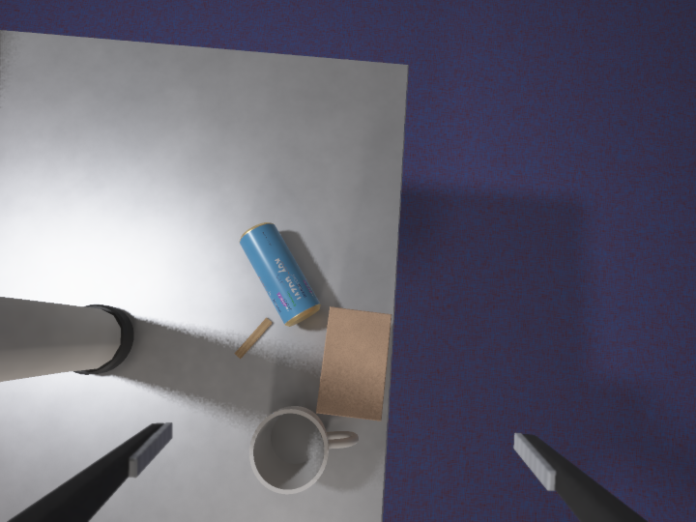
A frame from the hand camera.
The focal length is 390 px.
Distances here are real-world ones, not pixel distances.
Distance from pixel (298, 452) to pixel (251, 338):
156 millimetres
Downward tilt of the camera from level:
78°
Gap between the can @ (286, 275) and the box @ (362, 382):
19 millimetres
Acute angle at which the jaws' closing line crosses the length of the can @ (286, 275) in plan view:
58°
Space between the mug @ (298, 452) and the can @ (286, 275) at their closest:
96 millimetres
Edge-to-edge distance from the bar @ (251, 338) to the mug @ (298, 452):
85 millimetres
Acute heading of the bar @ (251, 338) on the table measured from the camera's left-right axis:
50°
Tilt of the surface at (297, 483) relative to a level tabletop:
86°
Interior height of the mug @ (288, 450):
68 millimetres
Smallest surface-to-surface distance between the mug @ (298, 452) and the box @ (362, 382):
19 millimetres
